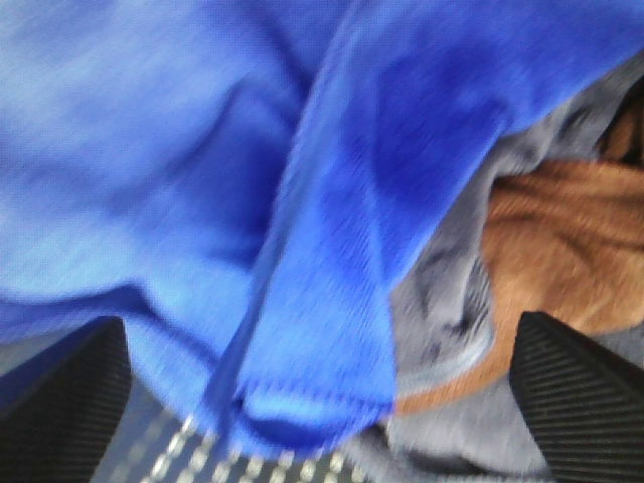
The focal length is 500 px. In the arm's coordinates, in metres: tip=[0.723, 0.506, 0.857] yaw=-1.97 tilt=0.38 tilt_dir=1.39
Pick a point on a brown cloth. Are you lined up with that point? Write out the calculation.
Brown cloth: pixel (564, 242)
Where the gripper would land: (367, 266)
Offset right in the image ≈ 0.057 m
Offset up in the image ≈ 0.006 m
Image right, in the arm's axes = (cos(yaw), sin(yaw)) = (cos(-1.97), sin(-1.97)) = (-0.389, -0.921)
Image up, in the arm's axes = (-sin(yaw), cos(yaw)) = (0.921, -0.389)
Move = offset right × image right + offset up × image up = 0.057 × (-0.389, -0.921) + 0.006 × (0.921, -0.389) = (-0.017, -0.055) m
Target = tip + move = (0.723, 0.506) + (-0.017, -0.055) = (0.706, 0.451) m
Length of the move = √((-0.017)² + (-0.055)²) = 0.058 m
Lined up (within 0.02 m)? 0.058 ≥ 0.02, so no
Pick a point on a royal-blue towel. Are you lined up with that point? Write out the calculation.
Royal-blue towel: pixel (201, 161)
Where the gripper would land: (367, 266)
Offset right in the image ≈ -0.056 m
Offset up in the image ≈ 0.029 m
Image right, in the arm's axes = (cos(yaw), sin(yaw)) = (cos(-1.97), sin(-1.97)) = (-0.389, -0.921)
Image up, in the arm's axes = (-sin(yaw), cos(yaw)) = (0.921, -0.389)
Move = offset right × image right + offset up × image up = -0.056 × (-0.389, -0.921) + 0.029 × (0.921, -0.389) = (0.048, 0.040) m
Target = tip + move = (0.723, 0.506) + (0.048, 0.040) = (0.771, 0.546) m
Length of the move = √(0.048² + 0.040²) = 0.062 m
Lined up (within 0.02 m)? 0.062 ≥ 0.02, so no
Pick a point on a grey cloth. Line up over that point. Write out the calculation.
Grey cloth: pixel (453, 292)
Where the gripper would land: (367, 266)
Offset right in the image ≈ 0.026 m
Offset up in the image ≈ -0.014 m
Image right, in the arm's axes = (cos(yaw), sin(yaw)) = (cos(-1.97), sin(-1.97)) = (-0.389, -0.921)
Image up, in the arm's axes = (-sin(yaw), cos(yaw)) = (0.921, -0.389)
Move = offset right × image right + offset up × image up = 0.026 × (-0.389, -0.921) + (-0.014) × (0.921, -0.389) = (-0.023, -0.018) m
Target = tip + move = (0.723, 0.506) + (-0.023, -0.018) = (0.700, 0.488) m
Length of the move = √((-0.023)² + (-0.018)²) = 0.029 m
Already lined up (within 0.02 m)? 0.029 ≥ 0.02, so no
